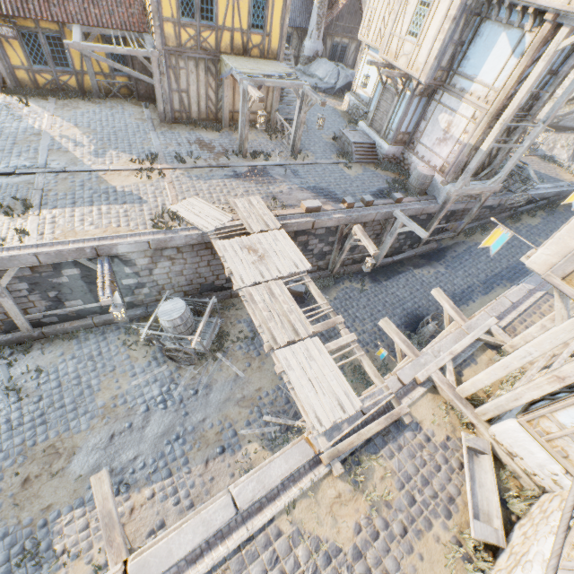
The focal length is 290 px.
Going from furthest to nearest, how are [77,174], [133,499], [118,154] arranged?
1. [118,154]
2. [77,174]
3. [133,499]

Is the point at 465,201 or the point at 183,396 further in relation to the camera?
the point at 465,201

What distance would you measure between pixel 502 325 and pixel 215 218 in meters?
10.1

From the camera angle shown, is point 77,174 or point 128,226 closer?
point 128,226

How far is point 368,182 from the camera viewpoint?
14.2 metres

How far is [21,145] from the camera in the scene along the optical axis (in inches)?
435

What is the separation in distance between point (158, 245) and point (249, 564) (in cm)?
825

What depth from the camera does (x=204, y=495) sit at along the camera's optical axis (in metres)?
7.79

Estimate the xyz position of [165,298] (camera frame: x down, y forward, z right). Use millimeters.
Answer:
(382, 9773, -4138)

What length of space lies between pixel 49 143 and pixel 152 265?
710cm

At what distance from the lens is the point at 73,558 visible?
6625mm

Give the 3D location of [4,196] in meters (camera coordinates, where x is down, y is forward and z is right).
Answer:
(-2.87, 9.15, -9.02)

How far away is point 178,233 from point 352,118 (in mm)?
16706

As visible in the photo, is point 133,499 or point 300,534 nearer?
point 300,534

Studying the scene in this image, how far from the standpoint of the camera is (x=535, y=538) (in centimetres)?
508

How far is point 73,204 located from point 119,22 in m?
10.1

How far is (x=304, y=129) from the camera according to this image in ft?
55.7

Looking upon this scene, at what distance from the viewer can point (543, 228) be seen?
1766 cm

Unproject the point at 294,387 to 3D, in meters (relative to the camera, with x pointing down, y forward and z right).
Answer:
(2.28, 6.55, 0.17)

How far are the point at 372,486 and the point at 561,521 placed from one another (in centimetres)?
522

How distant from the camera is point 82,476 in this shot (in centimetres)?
759

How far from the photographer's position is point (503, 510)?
5.90m

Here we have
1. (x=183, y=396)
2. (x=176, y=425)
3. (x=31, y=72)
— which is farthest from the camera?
(x=31, y=72)
